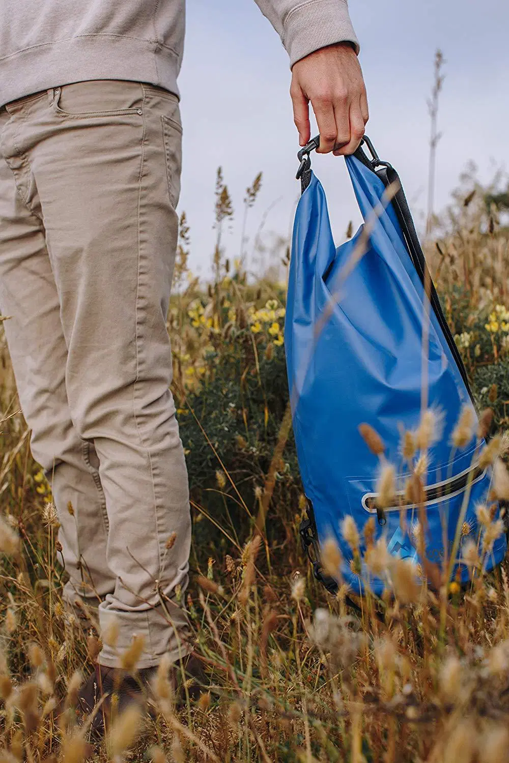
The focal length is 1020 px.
[INFO] distance from camera to point (85, 240): 1.57 meters
[INFO] lens-to-rolled pant cuff at (150, 633) distance: 1.64 meters
[INFO] 3D dist the brown boot at (133, 690) to the pants seam at (137, 332): 0.58 meters
[INFO] the zipper pocket at (429, 491) distance from viewpoint: 1.52 meters
[INFO] direct distance the black shoulder strap at (404, 227)–the zipper pocket at (429, 491): 0.44 meters
